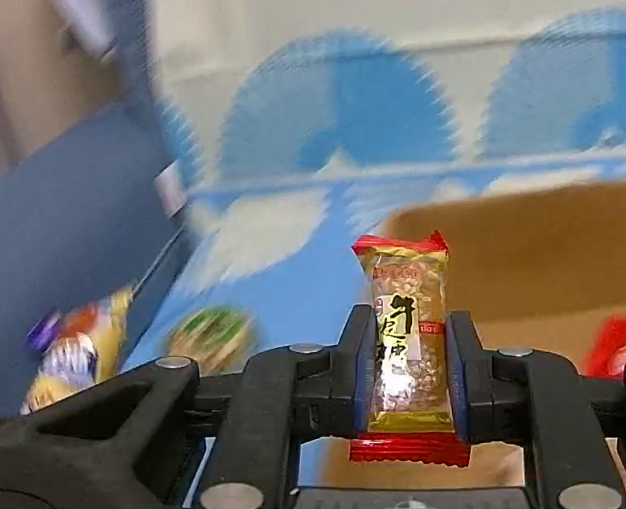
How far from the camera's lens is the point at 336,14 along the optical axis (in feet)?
2.088

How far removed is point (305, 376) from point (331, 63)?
0.602 metres

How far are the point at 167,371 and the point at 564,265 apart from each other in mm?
366

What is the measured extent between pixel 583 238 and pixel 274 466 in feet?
1.225

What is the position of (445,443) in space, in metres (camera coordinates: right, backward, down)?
(0.026, -0.117, 0.039)

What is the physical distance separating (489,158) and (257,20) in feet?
1.012

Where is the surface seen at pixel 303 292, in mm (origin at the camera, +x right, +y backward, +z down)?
(-10, -597, 37)

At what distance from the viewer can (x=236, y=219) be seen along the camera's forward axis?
733 mm

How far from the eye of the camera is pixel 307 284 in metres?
0.607

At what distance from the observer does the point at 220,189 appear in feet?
2.446

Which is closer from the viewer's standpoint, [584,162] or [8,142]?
[584,162]

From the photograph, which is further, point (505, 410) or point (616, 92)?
point (616, 92)

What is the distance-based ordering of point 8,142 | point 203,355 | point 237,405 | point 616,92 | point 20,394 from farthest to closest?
point 8,142, point 616,92, point 203,355, point 20,394, point 237,405

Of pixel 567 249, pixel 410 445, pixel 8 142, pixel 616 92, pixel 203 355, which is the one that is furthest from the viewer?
pixel 8 142

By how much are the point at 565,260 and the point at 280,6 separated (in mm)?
435

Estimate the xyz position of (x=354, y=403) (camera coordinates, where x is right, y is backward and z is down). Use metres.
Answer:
(0.006, -0.097, 0.024)

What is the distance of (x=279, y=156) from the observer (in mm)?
713

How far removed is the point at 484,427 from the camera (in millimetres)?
95

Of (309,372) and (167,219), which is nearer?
(309,372)

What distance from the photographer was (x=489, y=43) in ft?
1.981

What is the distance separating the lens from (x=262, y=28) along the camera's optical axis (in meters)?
0.663

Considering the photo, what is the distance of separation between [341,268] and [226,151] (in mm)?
221

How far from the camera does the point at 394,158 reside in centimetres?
67.7
